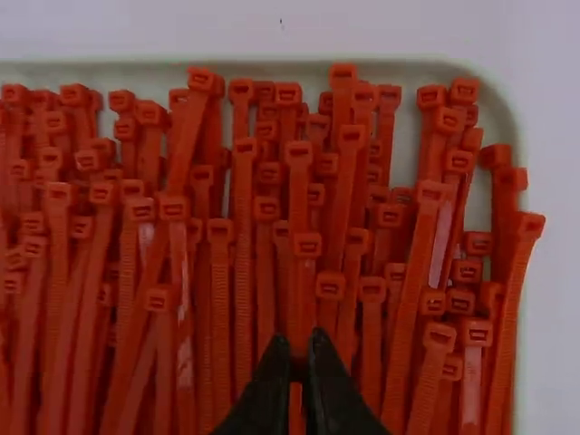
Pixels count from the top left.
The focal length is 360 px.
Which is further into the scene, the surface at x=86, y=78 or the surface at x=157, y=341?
surface at x=86, y=78
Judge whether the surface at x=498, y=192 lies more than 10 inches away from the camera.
no
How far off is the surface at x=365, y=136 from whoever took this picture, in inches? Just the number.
5
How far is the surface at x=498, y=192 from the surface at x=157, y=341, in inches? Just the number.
5
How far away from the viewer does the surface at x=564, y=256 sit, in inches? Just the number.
5
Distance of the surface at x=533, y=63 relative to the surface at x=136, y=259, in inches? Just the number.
7
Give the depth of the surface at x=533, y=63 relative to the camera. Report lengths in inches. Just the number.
5
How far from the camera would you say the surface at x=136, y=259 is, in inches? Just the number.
5
